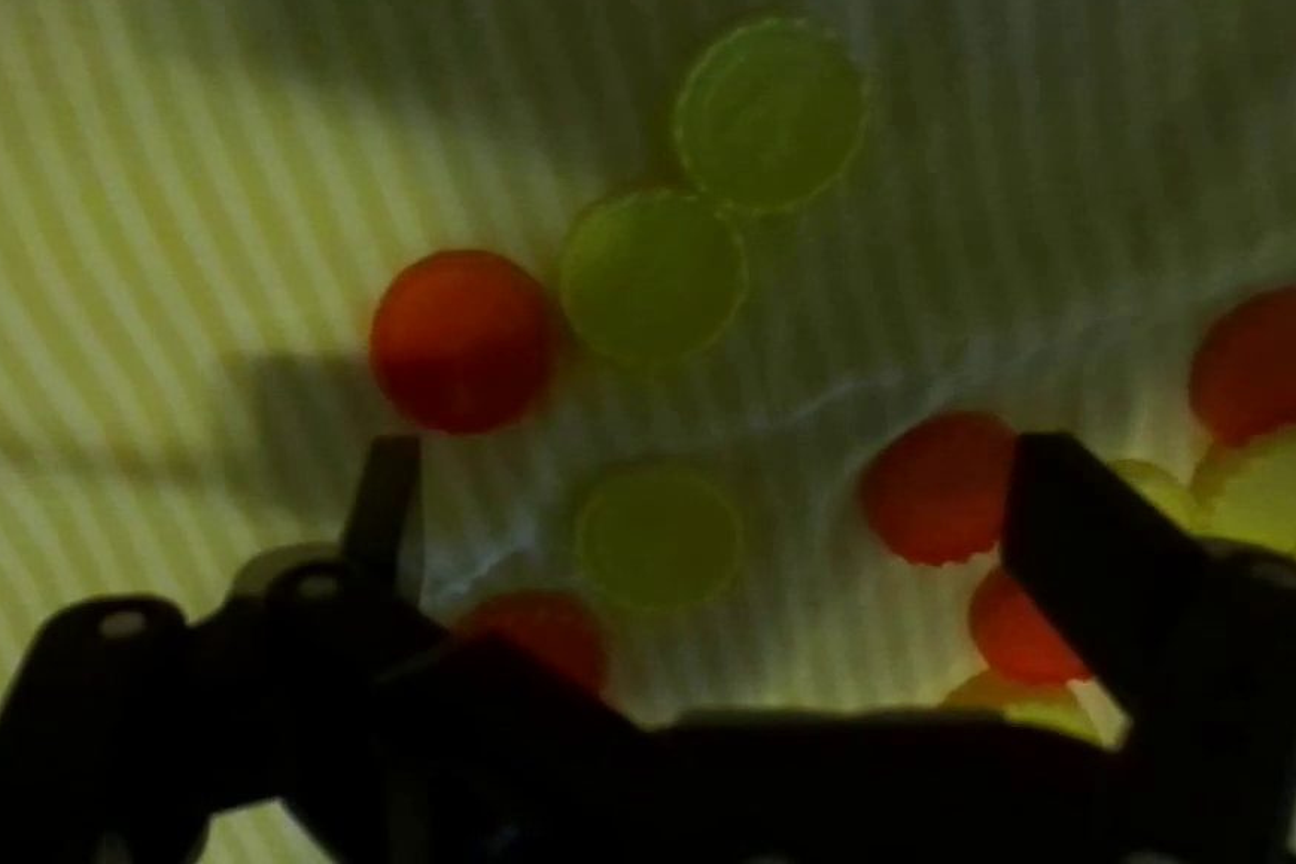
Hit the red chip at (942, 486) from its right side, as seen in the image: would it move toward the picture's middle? yes
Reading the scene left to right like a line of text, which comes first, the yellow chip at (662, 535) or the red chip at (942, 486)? the yellow chip
